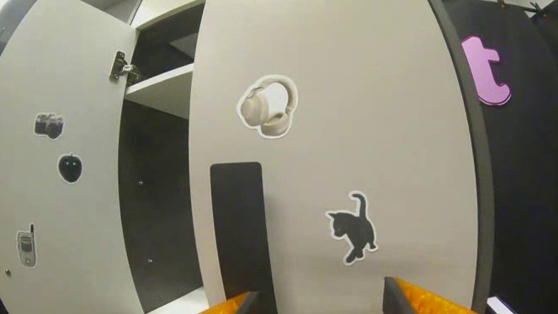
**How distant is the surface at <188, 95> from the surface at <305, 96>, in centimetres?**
approx. 27.0 centimetres

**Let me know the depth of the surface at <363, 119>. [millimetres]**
approx. 235 millimetres

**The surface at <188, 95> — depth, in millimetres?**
approx. 438 millimetres

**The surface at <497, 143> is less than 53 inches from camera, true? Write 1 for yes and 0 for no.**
1

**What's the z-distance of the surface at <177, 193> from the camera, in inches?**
approx. 21.0 inches

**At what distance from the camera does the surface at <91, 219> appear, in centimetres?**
approx. 31.1 centimetres

